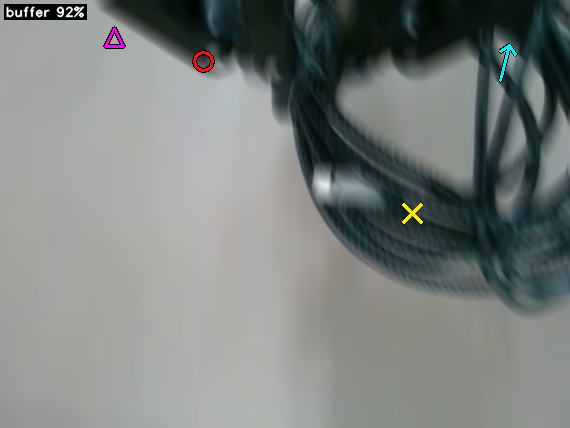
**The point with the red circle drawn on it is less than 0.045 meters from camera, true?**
No.

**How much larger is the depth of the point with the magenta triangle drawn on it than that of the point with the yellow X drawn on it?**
Approximately 0.265 meters.

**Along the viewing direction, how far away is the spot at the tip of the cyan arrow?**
It's about 0.304 meters away.

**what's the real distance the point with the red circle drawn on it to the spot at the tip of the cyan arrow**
The distance is about 0.318 meters.

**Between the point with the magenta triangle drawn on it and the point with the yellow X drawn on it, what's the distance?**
It comes to 0.416 meters.

